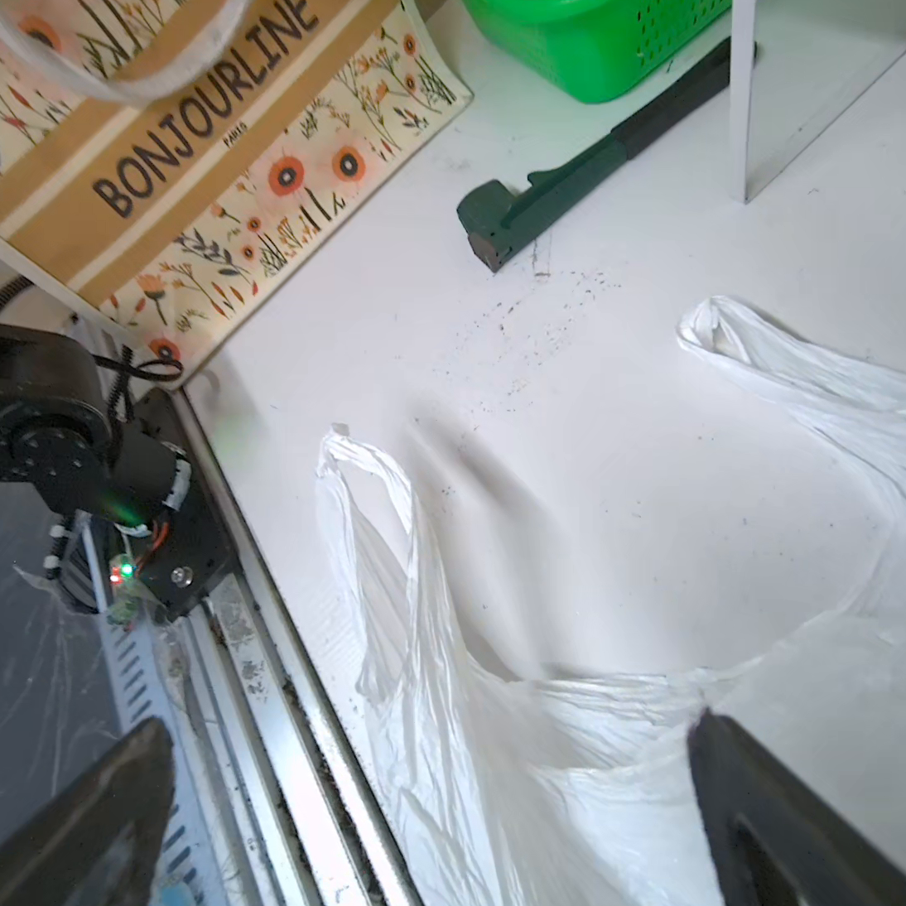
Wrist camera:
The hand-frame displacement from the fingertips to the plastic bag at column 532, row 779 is 4.2 centimeters to the right, 13.3 centimeters down and 8.1 centimeters forward.
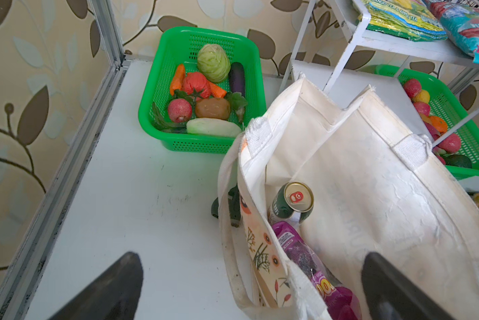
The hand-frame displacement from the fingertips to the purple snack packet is 10.5 centimeters to the right, 18.9 centimeters down and 8.9 centimeters forward.
